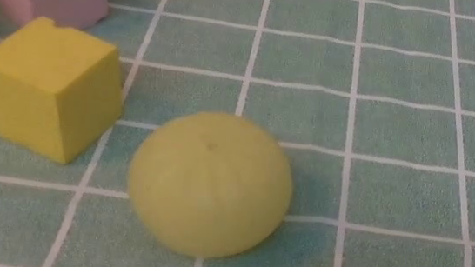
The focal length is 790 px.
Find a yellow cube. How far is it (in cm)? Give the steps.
Position in the image: (49, 73)
Opposite edges: (24, 146), (75, 30)
Size in the image = √((75 − 24)² + (146 − 30)²) = 127 px
True size ≈ 4.8 cm
Distance from the camera = focal length × true size / size in the image = 790 × 4.8 / 127 = 29.9 cm
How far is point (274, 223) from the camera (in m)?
0.273
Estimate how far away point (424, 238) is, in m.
0.297
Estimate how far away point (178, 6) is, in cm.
38.4
